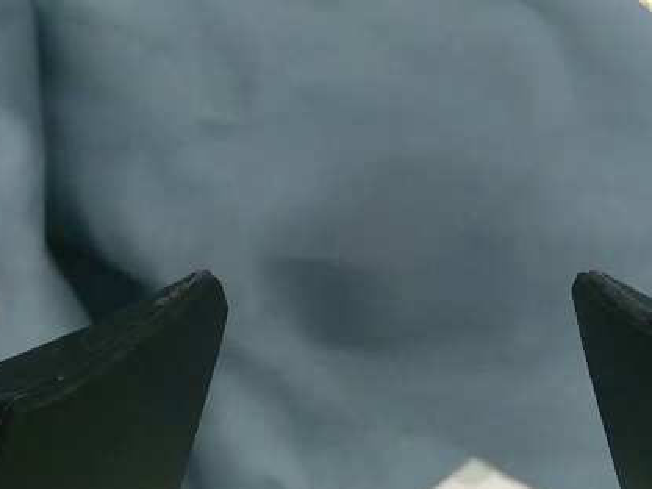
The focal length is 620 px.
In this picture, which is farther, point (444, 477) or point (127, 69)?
point (444, 477)

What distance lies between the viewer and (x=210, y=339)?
14.6cm

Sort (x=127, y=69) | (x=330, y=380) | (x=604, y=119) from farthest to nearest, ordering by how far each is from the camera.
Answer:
(x=330, y=380) > (x=127, y=69) > (x=604, y=119)

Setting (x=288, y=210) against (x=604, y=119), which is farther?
(x=288, y=210)

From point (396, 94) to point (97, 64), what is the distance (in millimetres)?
94

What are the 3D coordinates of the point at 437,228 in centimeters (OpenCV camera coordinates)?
(3.6, -0.5, 19.5)

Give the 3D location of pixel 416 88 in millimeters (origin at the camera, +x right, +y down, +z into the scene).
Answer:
(27, -47, 183)

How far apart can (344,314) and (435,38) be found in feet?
0.31

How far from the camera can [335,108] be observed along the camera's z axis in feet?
0.62

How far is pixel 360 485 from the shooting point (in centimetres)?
23.0

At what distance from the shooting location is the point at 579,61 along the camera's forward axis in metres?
0.17

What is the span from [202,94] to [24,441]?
0.14 metres

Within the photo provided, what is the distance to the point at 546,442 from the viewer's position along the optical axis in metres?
0.21

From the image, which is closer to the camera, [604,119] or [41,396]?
[41,396]

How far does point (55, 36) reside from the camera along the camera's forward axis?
19.7 centimetres

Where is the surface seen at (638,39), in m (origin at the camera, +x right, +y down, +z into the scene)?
(0.091, -0.060, 0.167)

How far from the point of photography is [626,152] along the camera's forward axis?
0.18 m

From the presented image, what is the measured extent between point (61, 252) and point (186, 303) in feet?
0.34

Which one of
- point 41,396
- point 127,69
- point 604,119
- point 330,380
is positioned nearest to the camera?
point 41,396

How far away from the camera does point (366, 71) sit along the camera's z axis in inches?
7.25

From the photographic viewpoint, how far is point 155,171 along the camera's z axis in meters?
0.21

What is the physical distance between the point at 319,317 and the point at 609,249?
98 mm

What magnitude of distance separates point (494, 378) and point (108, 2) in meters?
0.17
